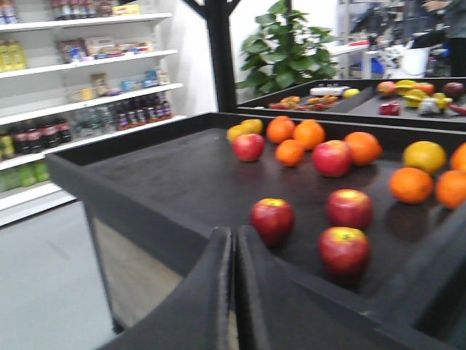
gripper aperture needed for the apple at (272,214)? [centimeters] 7.7 cm.
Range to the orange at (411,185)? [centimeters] 69.9 cm.
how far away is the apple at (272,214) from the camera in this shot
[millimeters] 610 mm.
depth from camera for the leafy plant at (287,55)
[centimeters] 285.6 cm.
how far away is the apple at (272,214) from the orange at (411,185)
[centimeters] 29.5 cm.
